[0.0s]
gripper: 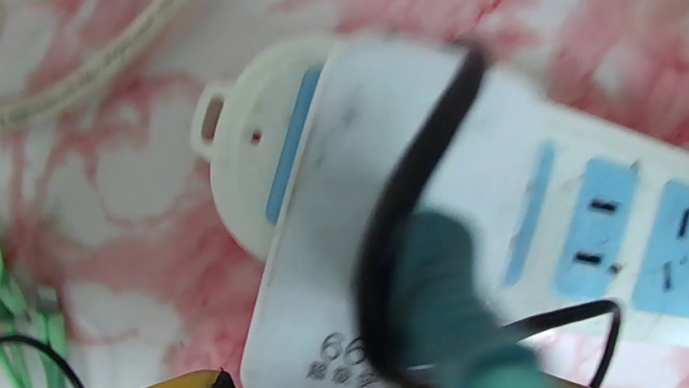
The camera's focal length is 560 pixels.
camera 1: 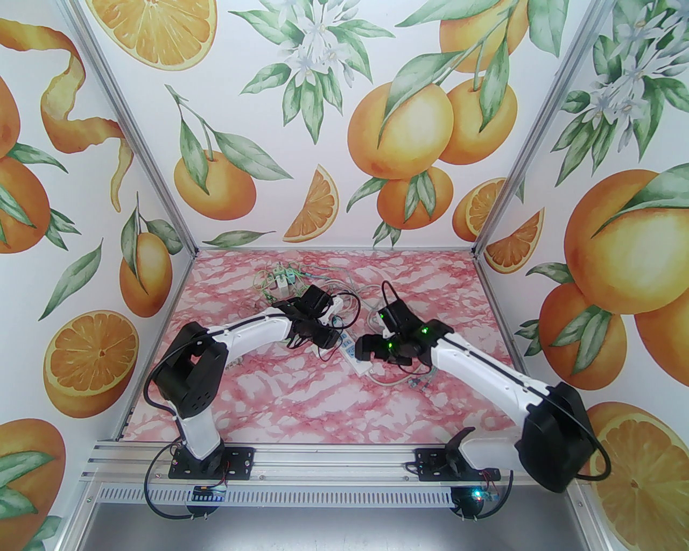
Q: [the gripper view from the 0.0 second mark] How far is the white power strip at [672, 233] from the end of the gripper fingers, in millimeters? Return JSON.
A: {"value_mm": 90}
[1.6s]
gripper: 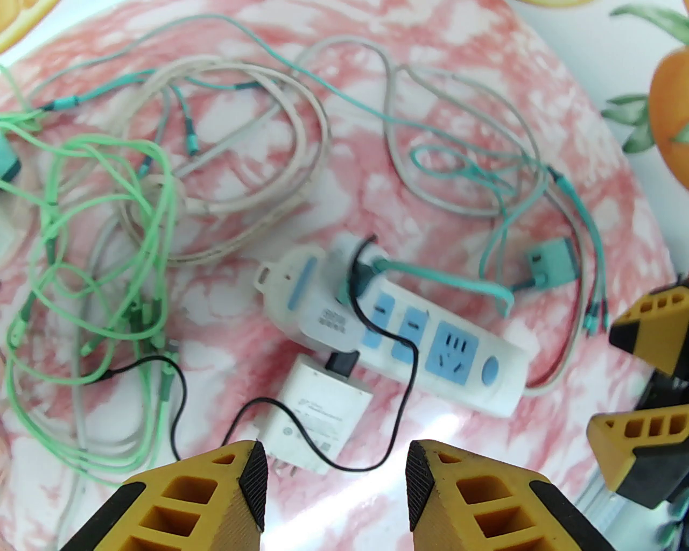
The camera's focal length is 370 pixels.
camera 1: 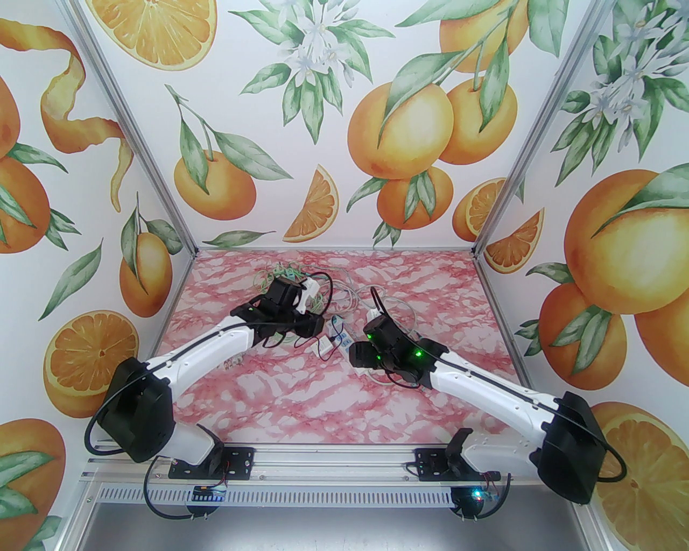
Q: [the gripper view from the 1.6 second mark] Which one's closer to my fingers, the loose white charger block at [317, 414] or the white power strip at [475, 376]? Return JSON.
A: {"value": "loose white charger block"}
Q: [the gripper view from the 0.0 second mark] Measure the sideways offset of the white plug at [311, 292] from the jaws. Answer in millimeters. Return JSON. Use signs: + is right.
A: {"right_mm": -3}
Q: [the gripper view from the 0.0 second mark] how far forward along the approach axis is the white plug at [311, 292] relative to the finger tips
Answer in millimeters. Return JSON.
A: {"value_mm": 12}
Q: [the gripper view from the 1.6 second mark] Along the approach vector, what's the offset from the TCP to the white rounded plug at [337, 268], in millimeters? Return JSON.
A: {"value_mm": 77}
